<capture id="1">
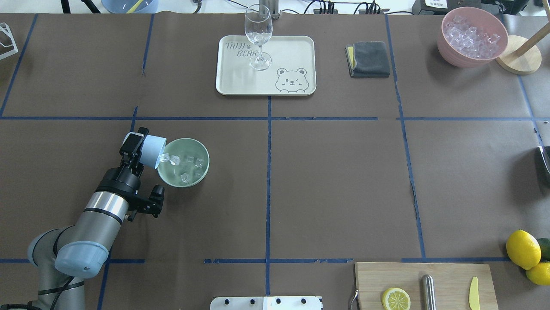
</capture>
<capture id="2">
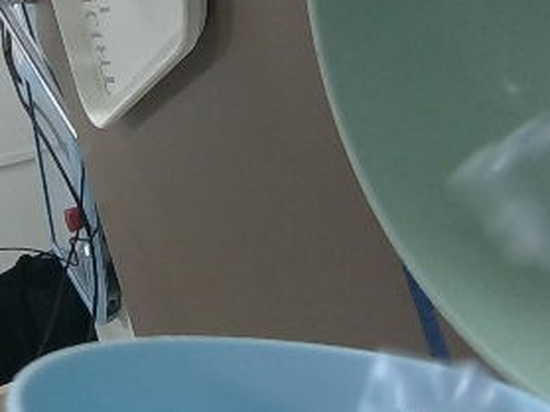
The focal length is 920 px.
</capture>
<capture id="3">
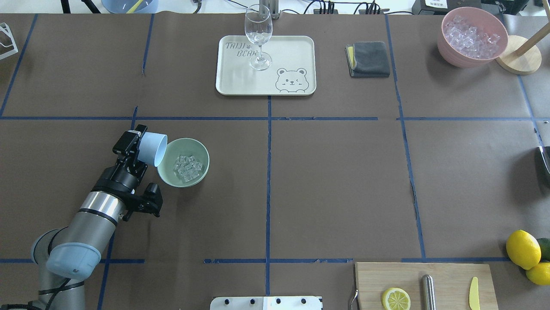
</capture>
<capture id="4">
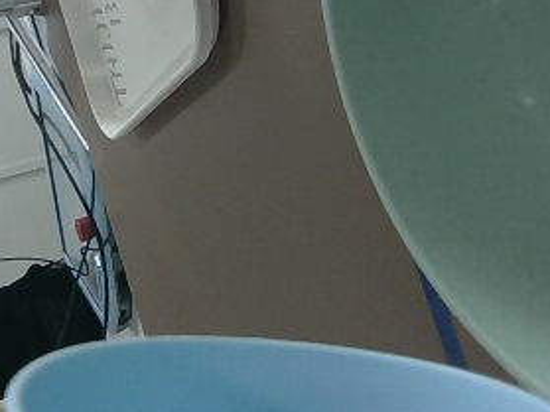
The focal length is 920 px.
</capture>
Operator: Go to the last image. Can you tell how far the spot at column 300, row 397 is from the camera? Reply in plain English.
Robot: The spot at column 300, row 397 sits about 17.5 centimeters away.
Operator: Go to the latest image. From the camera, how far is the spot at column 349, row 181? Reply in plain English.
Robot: 33.2 centimeters.
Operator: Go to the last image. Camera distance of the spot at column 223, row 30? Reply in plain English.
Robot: Maybe 39.2 centimeters.
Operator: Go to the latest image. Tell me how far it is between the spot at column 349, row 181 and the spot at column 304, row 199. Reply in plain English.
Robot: I'd say 4.0 centimeters.
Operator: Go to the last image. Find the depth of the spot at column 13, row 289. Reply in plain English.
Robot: That's 164.5 centimeters.
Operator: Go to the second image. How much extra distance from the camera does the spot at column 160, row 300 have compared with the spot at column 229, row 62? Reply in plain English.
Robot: The gap is 19.8 centimeters.
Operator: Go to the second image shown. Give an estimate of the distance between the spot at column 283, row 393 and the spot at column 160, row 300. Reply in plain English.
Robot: Somewhere around 41.1 centimeters.
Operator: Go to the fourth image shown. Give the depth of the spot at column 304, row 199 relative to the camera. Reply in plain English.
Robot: Somewhere near 36.9 centimeters.
